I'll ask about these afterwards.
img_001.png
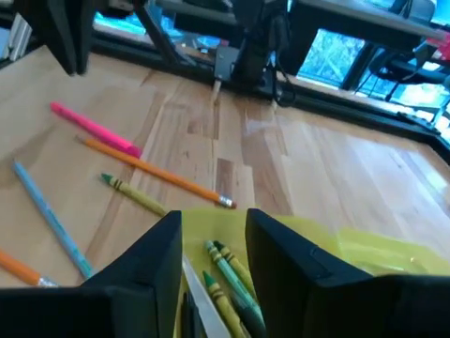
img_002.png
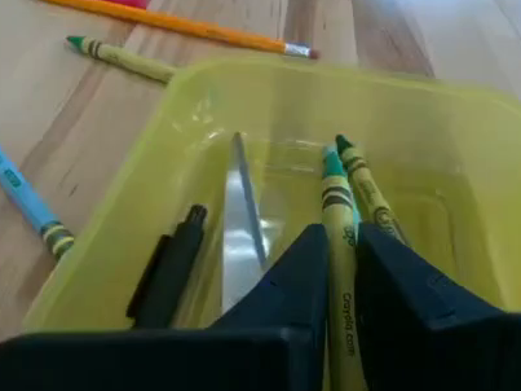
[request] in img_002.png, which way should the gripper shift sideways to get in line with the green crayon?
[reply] Right.
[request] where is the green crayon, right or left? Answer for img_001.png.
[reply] Left.
